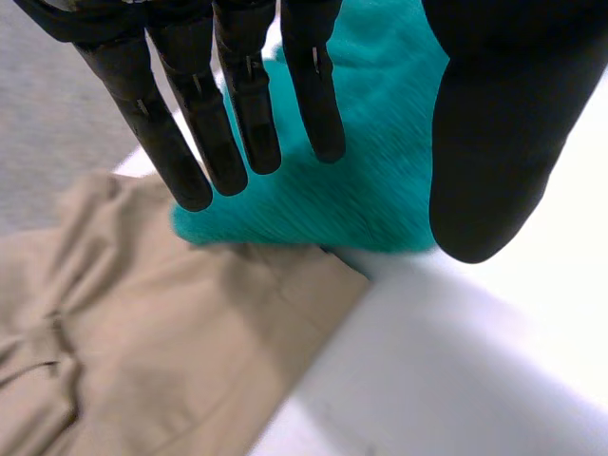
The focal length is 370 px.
Query: Give me the depth of point 314,267. Give it in millimeters. Answer in JSON.
Result: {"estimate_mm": 190}
Query: Pick the farther one: point 79,110 or point 88,434. Answer in JSON.
Result: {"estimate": "point 79,110"}
Query: I want to know how far point 223,400 is from the camera. Give it in millimeters. Answer in JSON.
Result: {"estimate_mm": 171}
Query: From this vantage point, how far off is point 162,432 in millimeters? Answer in JSON.
Result: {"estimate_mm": 165}
Query: Range to point 312,296 in millimeters? Answer in JSON.
Result: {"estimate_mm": 183}
Query: What's the z-distance of point 196,366 from the camera in millimeters? Answer in JSON.
Result: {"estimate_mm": 184}
Query: Between point 223,400 and point 312,296, what's the distance in millimeters? Answer in JSON.
Result: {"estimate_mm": 63}
